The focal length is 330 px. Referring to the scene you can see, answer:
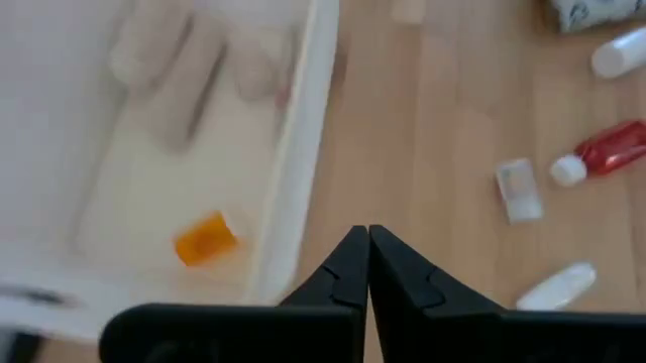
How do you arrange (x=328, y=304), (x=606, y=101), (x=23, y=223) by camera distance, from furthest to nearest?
1. (x=606, y=101)
2. (x=23, y=223)
3. (x=328, y=304)

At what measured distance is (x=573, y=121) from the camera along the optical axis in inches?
15.51

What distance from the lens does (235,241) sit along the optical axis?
35.8 cm

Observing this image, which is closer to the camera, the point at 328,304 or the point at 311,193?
the point at 328,304

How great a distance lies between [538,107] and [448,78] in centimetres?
11.5

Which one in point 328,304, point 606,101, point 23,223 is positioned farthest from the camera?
point 606,101

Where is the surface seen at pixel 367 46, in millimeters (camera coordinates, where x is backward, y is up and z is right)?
(-439, 186, 56)

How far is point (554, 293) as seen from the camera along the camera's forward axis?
0.321 m

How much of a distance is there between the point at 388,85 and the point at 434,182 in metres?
0.139

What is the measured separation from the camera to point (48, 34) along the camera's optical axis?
1.042 feet

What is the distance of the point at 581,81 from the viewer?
1.338 ft

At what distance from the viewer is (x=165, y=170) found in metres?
0.388

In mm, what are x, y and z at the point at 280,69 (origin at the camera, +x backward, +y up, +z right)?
(-418, 149, -59)

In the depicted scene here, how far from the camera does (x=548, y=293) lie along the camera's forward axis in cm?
32.2

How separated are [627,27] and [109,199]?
0.687m

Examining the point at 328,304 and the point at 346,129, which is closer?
the point at 328,304

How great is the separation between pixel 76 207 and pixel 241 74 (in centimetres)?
24.6

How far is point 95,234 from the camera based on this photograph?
1.209ft

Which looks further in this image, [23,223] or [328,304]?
[23,223]

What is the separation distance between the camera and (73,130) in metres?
0.352

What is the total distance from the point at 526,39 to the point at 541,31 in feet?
0.081

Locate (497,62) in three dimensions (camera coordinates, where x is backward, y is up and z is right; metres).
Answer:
(-0.421, 0.160, 0.222)

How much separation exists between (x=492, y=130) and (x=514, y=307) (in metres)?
0.203
